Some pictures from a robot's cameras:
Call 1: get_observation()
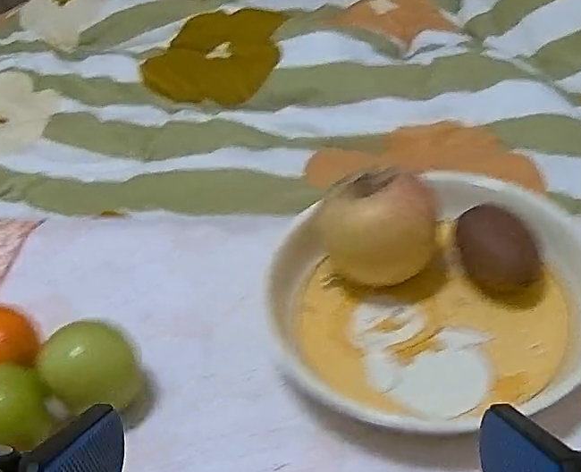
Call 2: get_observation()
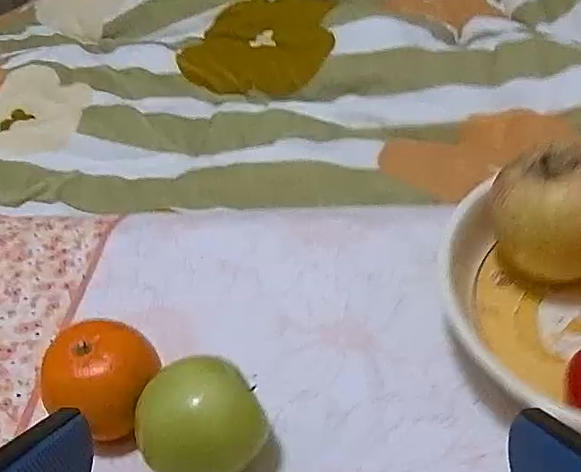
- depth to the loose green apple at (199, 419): 25 centimeters
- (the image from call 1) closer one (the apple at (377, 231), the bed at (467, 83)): the apple
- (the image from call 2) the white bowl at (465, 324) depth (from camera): 29 centimeters
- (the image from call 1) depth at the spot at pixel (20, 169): 93 centimeters
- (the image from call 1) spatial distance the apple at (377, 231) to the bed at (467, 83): 60 centimeters
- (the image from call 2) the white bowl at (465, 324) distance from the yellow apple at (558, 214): 7 centimeters
